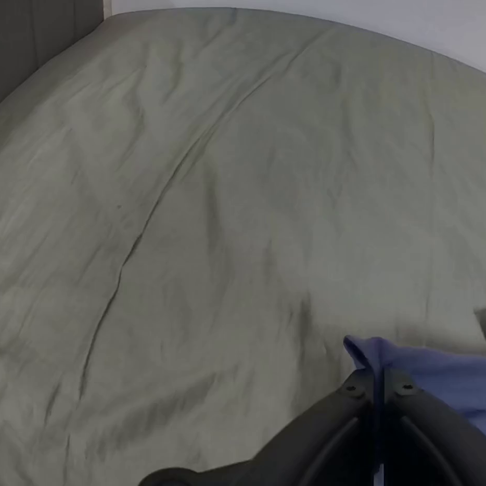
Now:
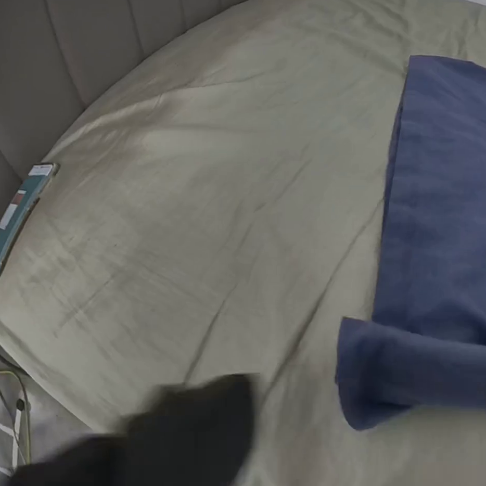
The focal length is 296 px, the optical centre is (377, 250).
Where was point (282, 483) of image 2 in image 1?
out of view
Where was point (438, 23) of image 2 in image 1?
[229, 69]
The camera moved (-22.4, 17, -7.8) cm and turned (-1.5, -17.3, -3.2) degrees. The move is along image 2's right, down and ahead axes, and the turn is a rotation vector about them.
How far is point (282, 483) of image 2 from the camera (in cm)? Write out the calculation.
In image 1: out of view, so can't triangulate
Depth ~ 11.6 cm
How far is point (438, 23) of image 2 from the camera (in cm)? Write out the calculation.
In image 1: (229, 69)
Lens distortion: too large to triangulate
Depth ~ 49.1 cm
